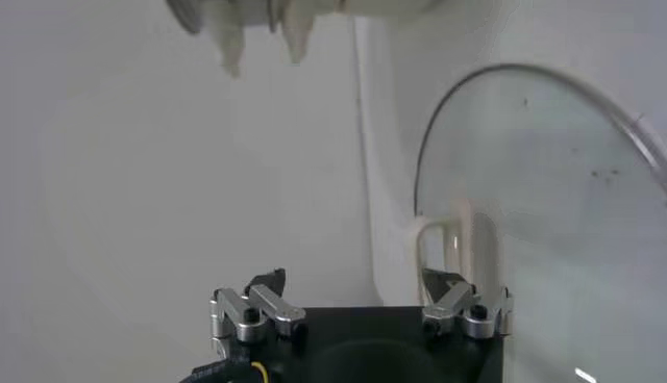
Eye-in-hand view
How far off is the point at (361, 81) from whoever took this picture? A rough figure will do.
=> Roughly 0.58 m from the viewpoint.
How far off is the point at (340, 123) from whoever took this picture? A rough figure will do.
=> Roughly 0.61 m from the viewpoint.
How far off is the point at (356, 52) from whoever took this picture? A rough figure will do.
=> Roughly 0.58 m from the viewpoint.
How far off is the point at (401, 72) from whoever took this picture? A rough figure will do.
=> Roughly 0.40 m from the viewpoint.
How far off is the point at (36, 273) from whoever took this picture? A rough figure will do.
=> Roughly 0.57 m from the viewpoint.
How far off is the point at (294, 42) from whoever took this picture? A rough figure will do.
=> Roughly 0.28 m from the viewpoint.
